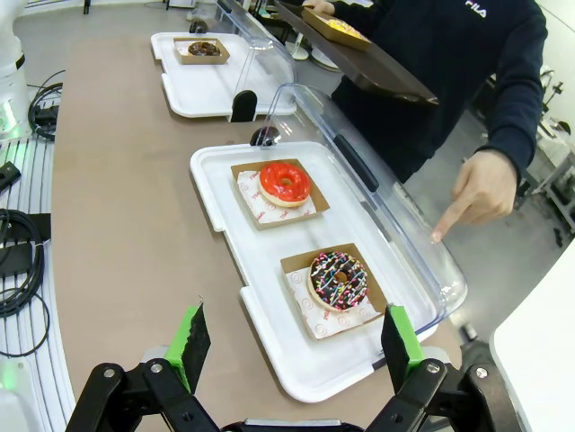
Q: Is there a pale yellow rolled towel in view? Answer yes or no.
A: no
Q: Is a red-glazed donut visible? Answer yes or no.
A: yes
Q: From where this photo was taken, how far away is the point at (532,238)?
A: 268.6cm
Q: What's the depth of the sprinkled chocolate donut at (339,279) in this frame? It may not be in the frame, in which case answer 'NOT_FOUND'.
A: 47.7cm
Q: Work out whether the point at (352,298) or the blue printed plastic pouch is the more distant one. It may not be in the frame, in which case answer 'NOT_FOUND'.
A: NOT_FOUND
